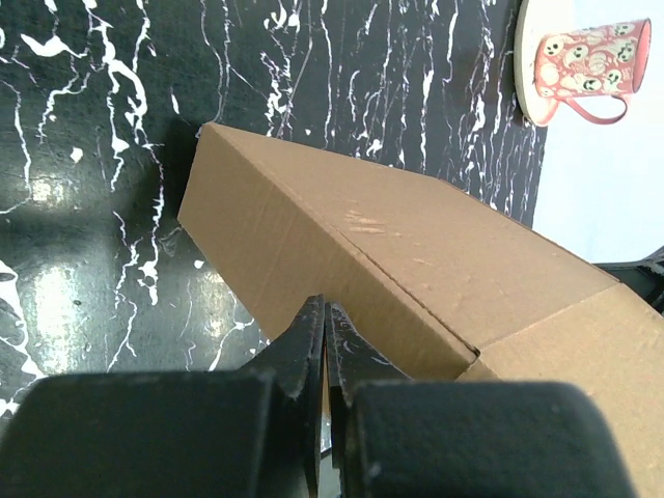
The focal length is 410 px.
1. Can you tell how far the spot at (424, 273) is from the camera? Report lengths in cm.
Close to 14.8 centimetres.
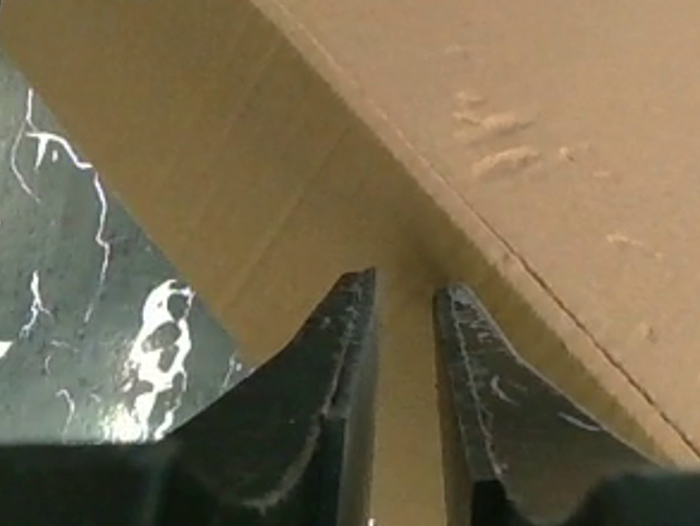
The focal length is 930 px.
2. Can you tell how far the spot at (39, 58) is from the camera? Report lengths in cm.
Close to 20.4 centimetres.
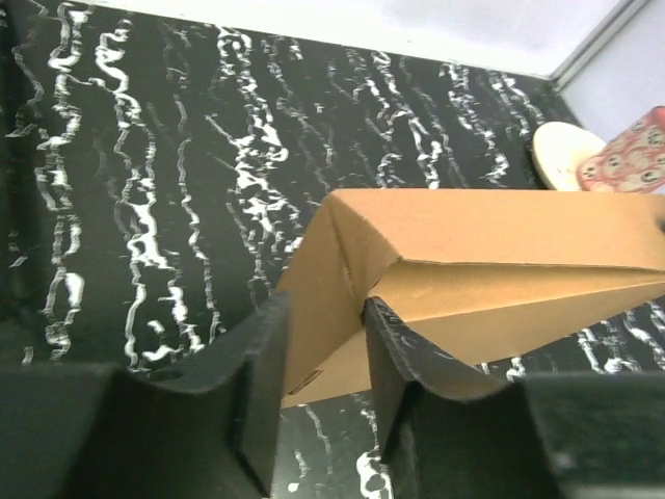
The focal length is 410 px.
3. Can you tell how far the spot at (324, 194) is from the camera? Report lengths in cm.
Close to 41.6 centimetres.
